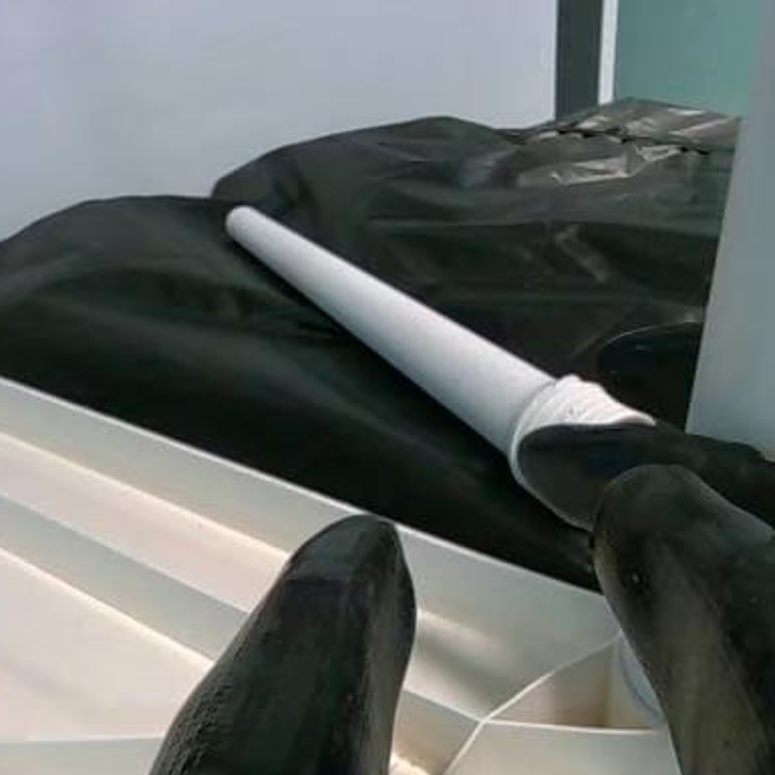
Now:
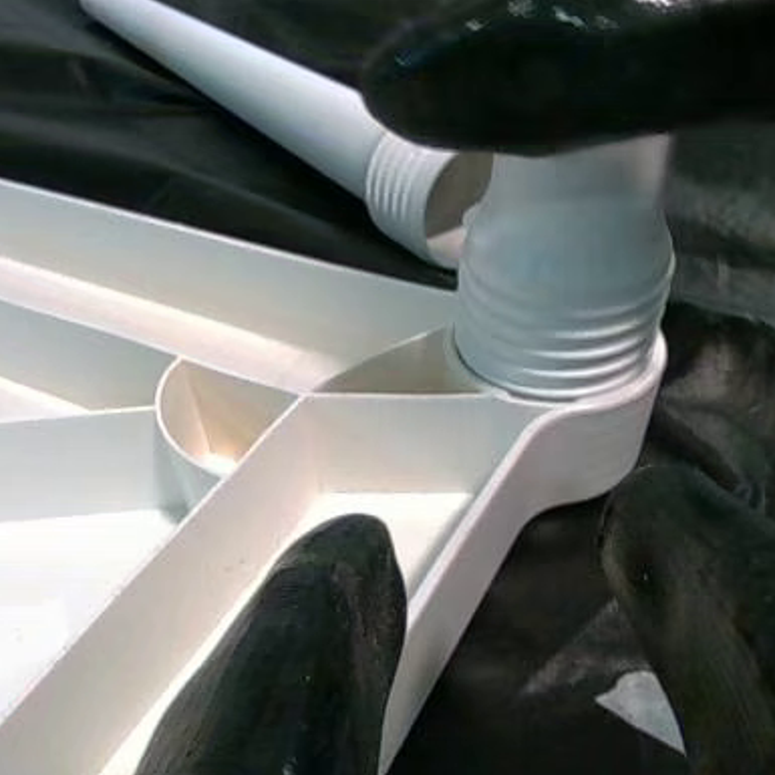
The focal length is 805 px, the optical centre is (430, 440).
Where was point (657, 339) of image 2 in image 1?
out of view
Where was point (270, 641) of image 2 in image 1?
on the gripper
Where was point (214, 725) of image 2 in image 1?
on the gripper
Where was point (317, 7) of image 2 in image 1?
[442, 239]
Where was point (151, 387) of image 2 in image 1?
hidden
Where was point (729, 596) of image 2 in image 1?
on the gripper
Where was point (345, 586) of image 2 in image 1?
on the gripper
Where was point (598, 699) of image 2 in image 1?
out of view
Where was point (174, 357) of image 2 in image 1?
hidden
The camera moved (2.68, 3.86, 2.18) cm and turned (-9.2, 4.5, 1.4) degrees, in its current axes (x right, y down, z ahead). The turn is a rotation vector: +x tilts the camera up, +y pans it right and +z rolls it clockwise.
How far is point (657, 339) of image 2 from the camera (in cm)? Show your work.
In image 1: out of view, so can't triangulate
Depth by eye ≈ 18.7 cm
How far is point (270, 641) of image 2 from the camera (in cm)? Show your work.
In image 1: it moves with the camera, so can't triangulate
Depth by eye ≈ 7.0 cm
